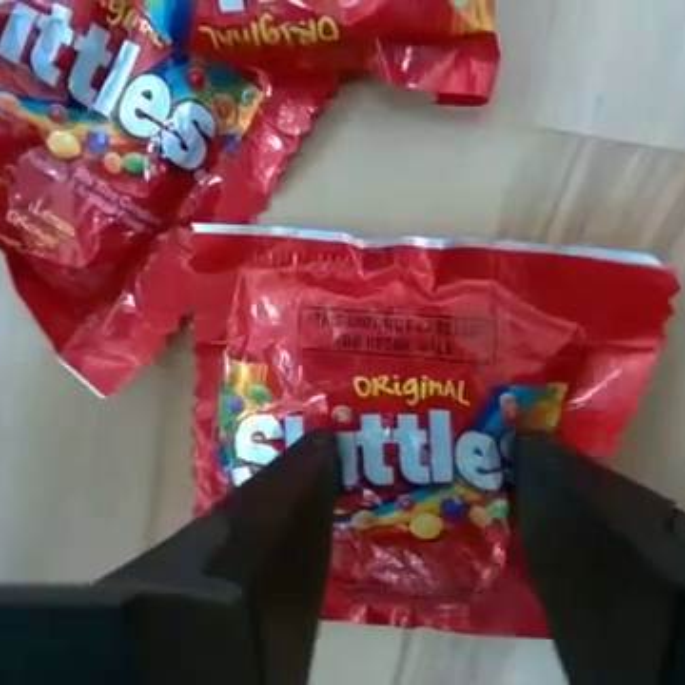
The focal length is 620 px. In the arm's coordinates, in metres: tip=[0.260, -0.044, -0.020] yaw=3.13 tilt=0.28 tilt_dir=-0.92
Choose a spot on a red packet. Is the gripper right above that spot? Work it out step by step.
Red packet: at (411, 442)
Spot straight below the gripper: (425, 455)
Offset right in the image ≈ -0.001 m
Offset up in the image ≈ 0.007 m
Image right, in the arm's axes = (cos(yaw), sin(yaw)) = (cos(3.13), sin(3.13)) = (-1.000, 0.012)
Image up, in the arm's axes = (-sin(yaw), cos(yaw)) = (-0.012, -1.000)
Move = offset right * image right + offset up * image up = -0.001 * (-1.000, 0.012) + 0.007 * (-0.012, -1.000) = (0.001, -0.007) m
New position = tip + move = (0.260, -0.044) + (0.001, -0.007) = (0.261, -0.051) m
Length of the move = sqrt(0.001^2 + (-0.007)^2) = 0.007 m
Lined up (within 0.02 m)? 0.007 < 0.02, so yes
